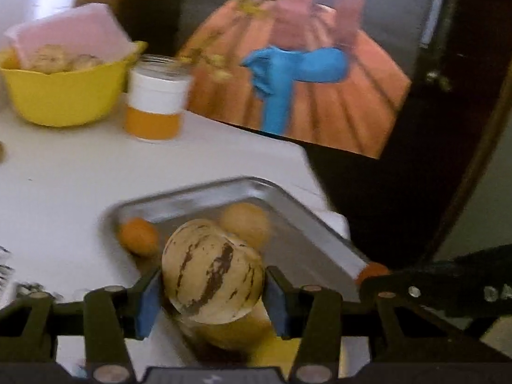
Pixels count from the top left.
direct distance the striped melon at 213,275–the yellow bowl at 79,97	348 millimeters
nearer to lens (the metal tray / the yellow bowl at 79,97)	the metal tray
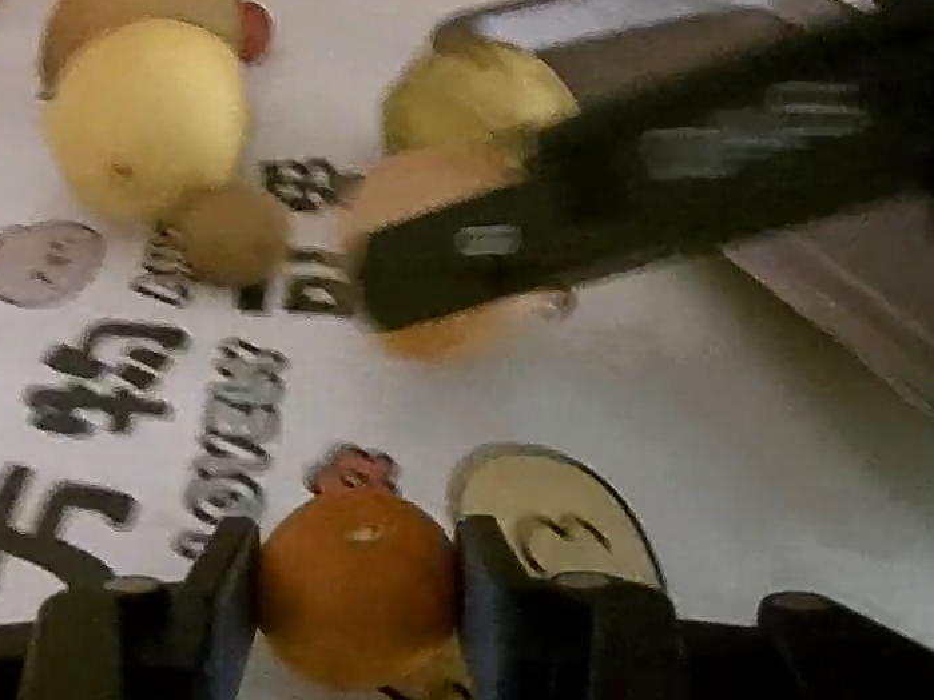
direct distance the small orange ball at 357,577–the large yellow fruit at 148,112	155 millimeters
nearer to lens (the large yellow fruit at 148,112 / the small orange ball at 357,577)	the small orange ball
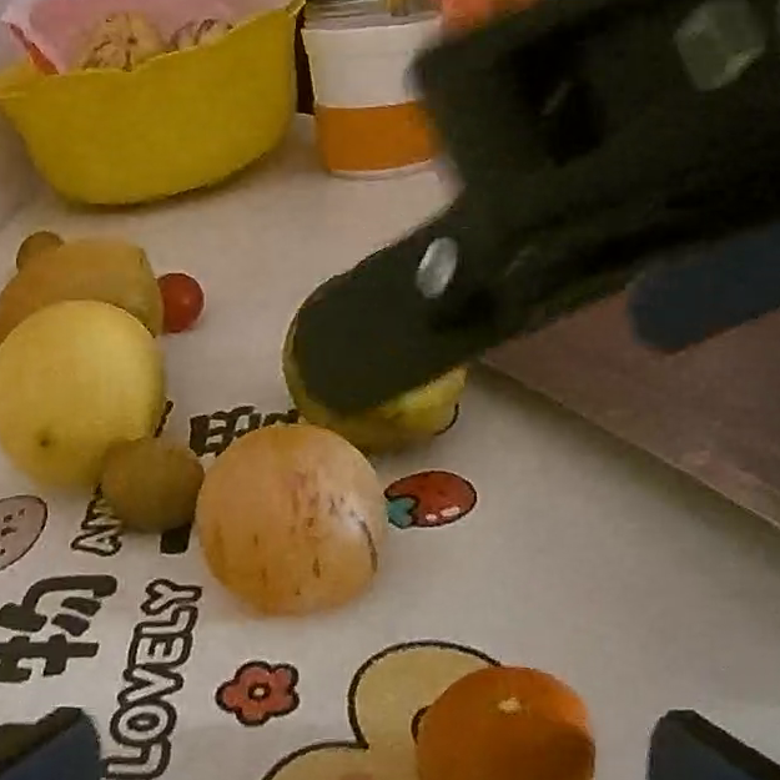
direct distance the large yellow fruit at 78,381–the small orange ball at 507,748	162 millimeters
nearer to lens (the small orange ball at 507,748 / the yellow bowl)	the small orange ball
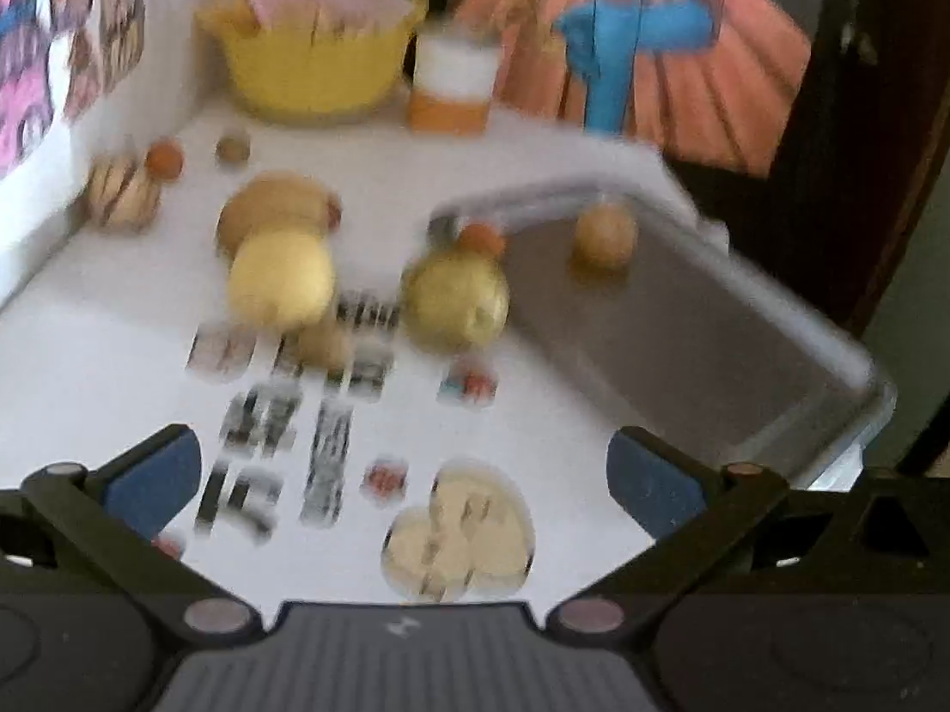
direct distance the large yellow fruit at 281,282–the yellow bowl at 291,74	287 millimeters
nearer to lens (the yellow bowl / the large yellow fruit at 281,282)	the large yellow fruit
